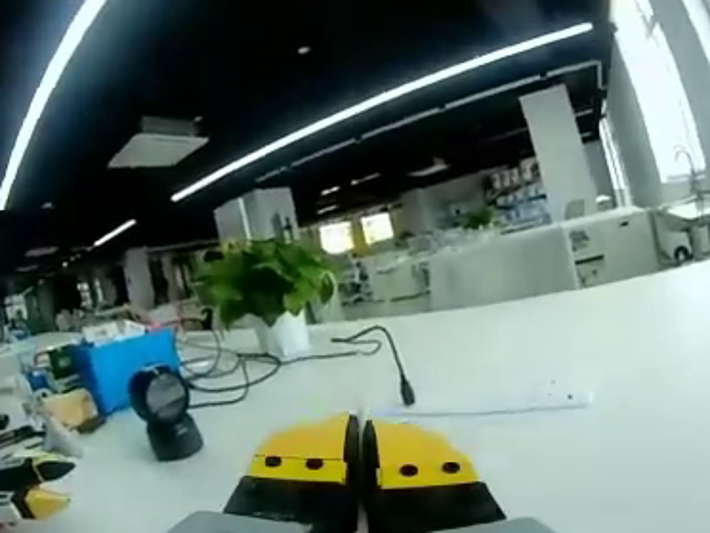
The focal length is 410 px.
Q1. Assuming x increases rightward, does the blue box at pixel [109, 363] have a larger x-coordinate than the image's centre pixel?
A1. no

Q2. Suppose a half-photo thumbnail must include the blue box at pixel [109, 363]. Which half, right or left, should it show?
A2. left

